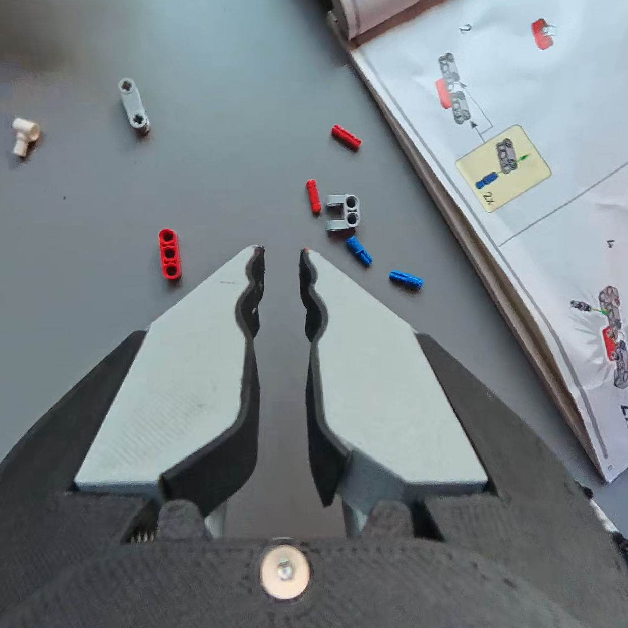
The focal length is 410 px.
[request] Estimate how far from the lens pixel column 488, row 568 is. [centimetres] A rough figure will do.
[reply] 5 centimetres
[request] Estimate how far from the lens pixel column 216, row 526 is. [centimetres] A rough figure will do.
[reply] 19 centimetres
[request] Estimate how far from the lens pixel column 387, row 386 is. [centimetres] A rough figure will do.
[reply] 8 centimetres
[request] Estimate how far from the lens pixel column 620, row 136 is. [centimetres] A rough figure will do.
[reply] 21 centimetres
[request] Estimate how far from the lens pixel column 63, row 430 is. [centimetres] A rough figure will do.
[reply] 7 centimetres
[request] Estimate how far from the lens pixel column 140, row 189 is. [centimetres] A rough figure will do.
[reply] 18 centimetres
